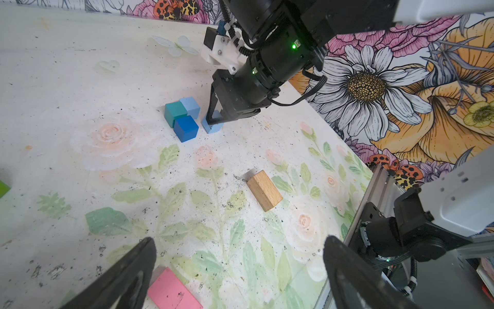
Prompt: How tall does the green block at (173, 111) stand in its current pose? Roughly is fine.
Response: 31 millimetres

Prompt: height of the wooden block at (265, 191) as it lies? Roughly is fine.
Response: 29 millimetres

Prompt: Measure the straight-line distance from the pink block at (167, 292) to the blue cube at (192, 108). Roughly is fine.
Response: 261 millimetres

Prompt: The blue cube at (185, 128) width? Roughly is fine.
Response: 40 millimetres

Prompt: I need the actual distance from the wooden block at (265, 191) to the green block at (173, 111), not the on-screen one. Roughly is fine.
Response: 208 millimetres

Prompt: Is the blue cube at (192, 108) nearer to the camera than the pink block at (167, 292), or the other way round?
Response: The pink block

